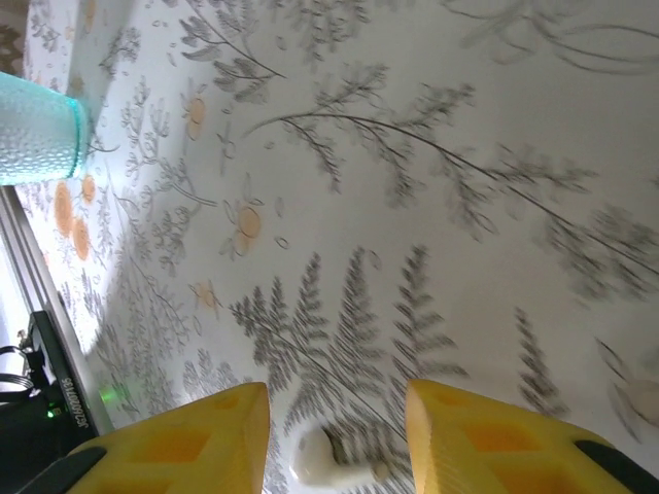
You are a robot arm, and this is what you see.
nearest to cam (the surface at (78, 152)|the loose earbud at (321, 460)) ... the loose earbud at (321, 460)
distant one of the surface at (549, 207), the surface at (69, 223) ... the surface at (69, 223)
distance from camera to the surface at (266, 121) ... 142 millimetres
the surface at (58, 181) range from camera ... 298 millimetres
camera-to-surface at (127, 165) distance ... 219 millimetres
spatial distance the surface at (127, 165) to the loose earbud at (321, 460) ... 182 millimetres
